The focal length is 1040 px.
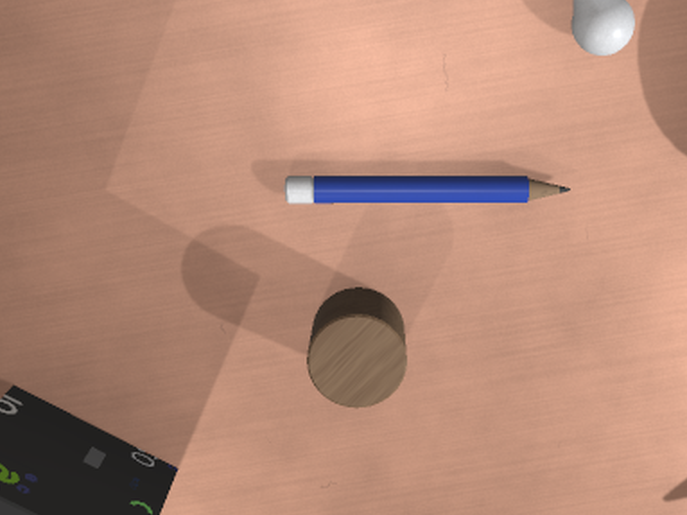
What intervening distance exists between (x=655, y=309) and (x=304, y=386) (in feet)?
0.453

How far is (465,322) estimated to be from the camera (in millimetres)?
392

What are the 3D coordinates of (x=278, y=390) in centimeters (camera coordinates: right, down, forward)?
(-2.5, 5.1, 40.1)

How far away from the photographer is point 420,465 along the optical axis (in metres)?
0.408

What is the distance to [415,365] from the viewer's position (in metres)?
0.397

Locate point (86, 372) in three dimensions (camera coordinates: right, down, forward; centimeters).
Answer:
(-9.7, 4.4, 40.1)

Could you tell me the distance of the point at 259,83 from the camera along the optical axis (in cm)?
37.1

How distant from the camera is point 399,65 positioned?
0.367m

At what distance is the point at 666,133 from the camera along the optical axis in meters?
0.371

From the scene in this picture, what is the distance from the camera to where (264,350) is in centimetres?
39.7

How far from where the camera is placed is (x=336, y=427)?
0.404 meters

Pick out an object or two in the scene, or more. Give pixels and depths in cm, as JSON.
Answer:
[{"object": "bulb", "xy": [598, 8], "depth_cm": 34.1}, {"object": "cylinder", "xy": [357, 349], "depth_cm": 36.0}, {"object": "pen", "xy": [417, 189], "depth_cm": 36.9}]
